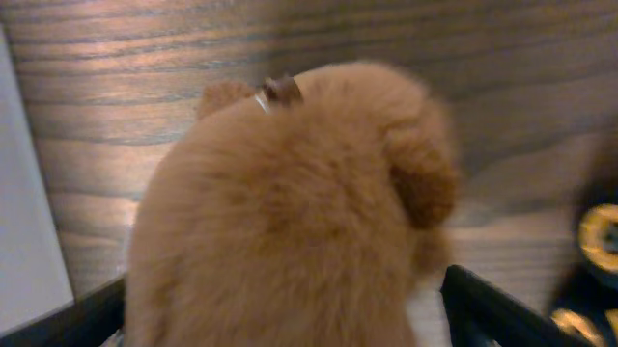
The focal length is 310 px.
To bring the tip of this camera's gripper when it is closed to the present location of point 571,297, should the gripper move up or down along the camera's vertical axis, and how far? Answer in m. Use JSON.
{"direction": "down", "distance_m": 0.018}

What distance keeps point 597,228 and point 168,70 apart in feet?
0.555

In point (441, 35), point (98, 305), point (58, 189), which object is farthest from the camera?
point (58, 189)

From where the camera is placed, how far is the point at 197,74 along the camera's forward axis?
0.408 feet

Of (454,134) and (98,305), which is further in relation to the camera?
(454,134)

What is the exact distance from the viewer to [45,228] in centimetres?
14.5

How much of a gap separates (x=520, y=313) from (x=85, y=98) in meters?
0.165

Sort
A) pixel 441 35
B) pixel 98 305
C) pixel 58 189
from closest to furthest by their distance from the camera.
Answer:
pixel 98 305 → pixel 441 35 → pixel 58 189

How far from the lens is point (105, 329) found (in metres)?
0.064

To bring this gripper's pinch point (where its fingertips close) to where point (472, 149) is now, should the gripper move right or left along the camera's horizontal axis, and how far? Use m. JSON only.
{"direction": "right", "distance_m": 0.065}

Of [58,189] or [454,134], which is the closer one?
[454,134]

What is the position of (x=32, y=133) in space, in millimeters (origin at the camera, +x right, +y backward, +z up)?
(-121, -137, 17)

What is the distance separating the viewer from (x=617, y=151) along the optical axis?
11.6 cm

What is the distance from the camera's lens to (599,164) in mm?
118

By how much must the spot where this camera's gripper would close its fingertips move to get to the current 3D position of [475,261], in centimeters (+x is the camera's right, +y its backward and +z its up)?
(7.1, -3.6, -0.3)

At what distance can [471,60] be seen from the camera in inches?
4.48

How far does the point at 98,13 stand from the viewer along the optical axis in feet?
0.403

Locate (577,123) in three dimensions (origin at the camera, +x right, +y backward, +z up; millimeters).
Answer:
(101, -115, 18)

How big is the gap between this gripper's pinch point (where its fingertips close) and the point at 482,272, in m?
0.084

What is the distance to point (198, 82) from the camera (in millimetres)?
125

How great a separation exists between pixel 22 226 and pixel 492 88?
0.664ft

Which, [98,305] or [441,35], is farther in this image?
[441,35]

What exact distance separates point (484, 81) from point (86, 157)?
0.167 metres

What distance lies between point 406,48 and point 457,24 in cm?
1.9

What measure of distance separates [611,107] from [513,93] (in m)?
0.035

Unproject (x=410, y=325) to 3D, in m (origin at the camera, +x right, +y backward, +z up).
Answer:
(0.047, -0.139, -0.069)

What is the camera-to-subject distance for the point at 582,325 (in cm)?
11.2
